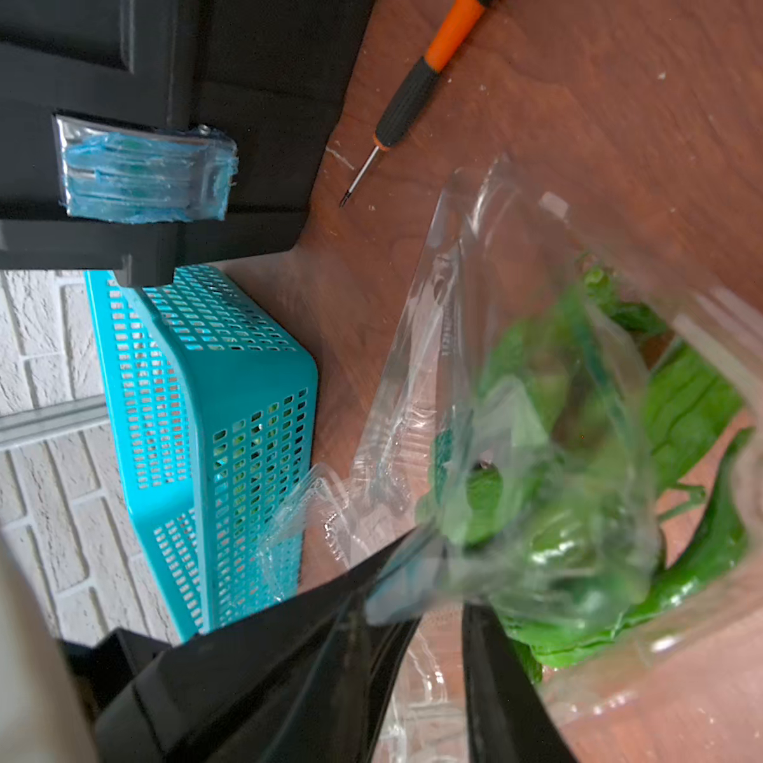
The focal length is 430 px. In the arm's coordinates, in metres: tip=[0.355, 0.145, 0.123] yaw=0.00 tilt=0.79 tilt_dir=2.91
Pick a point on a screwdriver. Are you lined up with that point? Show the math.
Screwdriver: at (414, 91)
Where the gripper would land if it went straight down: (628, 452)
Offset right in the picture ~ -0.110 m
Offset up in the picture ~ 0.135 m
Picture right, in the arm's axes = (cos(yaw), sin(yaw)) = (cos(0.00), sin(0.00)) = (1.000, 0.000)
Picture up, in the arm's axes = (-sin(yaw), cos(yaw)) = (0.000, 1.000)
Move = offset right * picture right + offset up * picture up = -0.110 * (1.000, 0.000) + 0.135 * (0.000, 1.000) = (-0.110, 0.135) m
New position = tip + move = (0.355, 0.145) + (-0.110, 0.135) = (0.245, 0.280) m
Length of the move = sqrt((-0.110)**2 + 0.135**2) = 0.174 m
Lined up (within 0.02 m)? 0.174 >= 0.02, so no
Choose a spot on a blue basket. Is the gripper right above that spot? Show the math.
Blue basket: at (210, 383)
Where the gripper would land if it went straight down: (628, 452)
Offset right in the picture ~ -0.208 m
Offset up in the picture ~ -0.002 m
Picture right, in the arm's axes = (cos(yaw), sin(yaw)) = (cos(0.00), sin(0.00)) = (1.000, 0.000)
Picture up, in the arm's axes = (-sin(yaw), cos(yaw)) = (0.000, 1.000)
Move = offset right * picture right + offset up * picture up = -0.208 * (1.000, 0.000) + (-0.002) * (0.000, 1.000) = (-0.208, -0.002) m
New position = tip + move = (0.355, 0.145) + (-0.208, -0.002) = (0.147, 0.143) m
Length of the move = sqrt((-0.208)**2 + (-0.002)**2) = 0.208 m
Lined up (within 0.02 m)? 0.208 >= 0.02, so no
